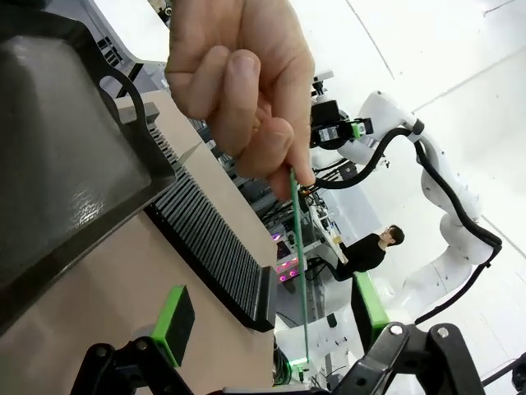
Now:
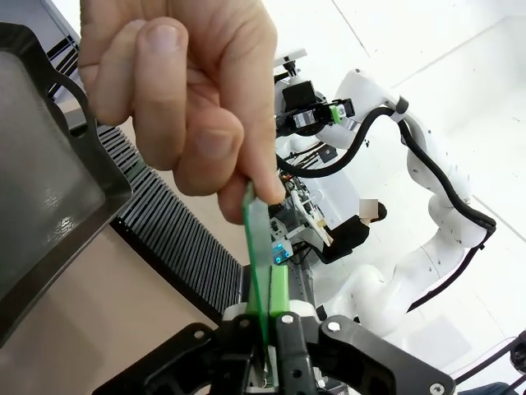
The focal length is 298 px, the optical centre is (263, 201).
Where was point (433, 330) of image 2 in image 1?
hidden
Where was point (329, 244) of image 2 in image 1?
[343, 261]
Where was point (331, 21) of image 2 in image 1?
[358, 42]
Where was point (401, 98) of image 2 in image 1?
[418, 120]
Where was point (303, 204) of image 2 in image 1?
[321, 220]
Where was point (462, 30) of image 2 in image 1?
[485, 56]
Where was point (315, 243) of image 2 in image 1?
[329, 260]
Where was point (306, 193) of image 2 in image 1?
[325, 209]
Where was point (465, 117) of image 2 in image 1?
[485, 143]
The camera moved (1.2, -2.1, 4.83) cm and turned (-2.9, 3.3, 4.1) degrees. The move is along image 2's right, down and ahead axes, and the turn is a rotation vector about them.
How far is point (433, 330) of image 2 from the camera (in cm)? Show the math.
Match in image 1: hidden, so can't triangulate
Depth by eye: about 235.7 cm
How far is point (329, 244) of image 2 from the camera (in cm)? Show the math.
Match in image 1: (343, 261)
Lens distortion: small
With the camera's turn undone = (343, 261) rotated by (2.9, -3.3, -4.1) degrees = (328, 240)
Shift in y = 240 - 244 = -4 px, too small to triangulate
Depth by eye: about 285.6 cm
